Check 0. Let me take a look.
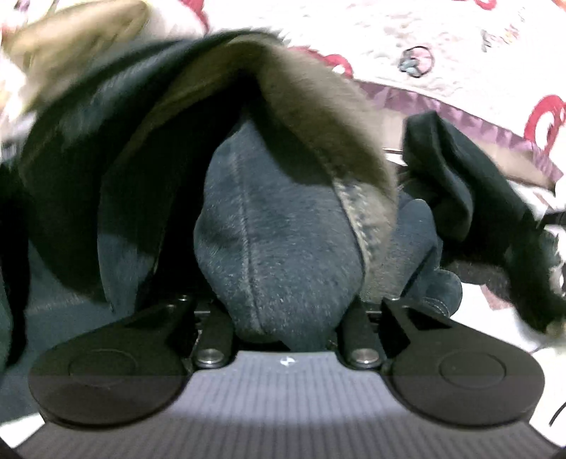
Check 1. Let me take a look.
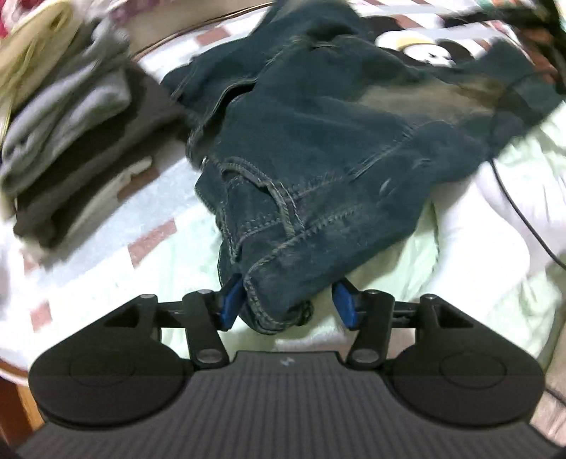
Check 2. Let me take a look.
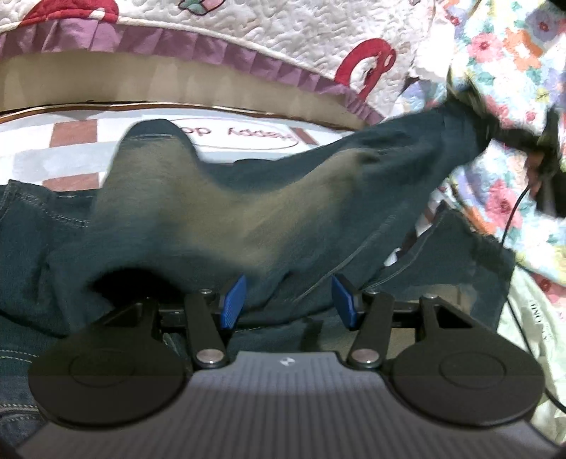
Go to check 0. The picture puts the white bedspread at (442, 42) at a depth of 0.409 m.
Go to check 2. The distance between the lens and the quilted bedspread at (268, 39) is 0.398 m.
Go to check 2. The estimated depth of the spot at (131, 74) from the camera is 0.324 m.
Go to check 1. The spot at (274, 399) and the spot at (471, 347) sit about 0.056 m from each other.
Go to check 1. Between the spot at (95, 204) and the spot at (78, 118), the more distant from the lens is the spot at (95, 204).
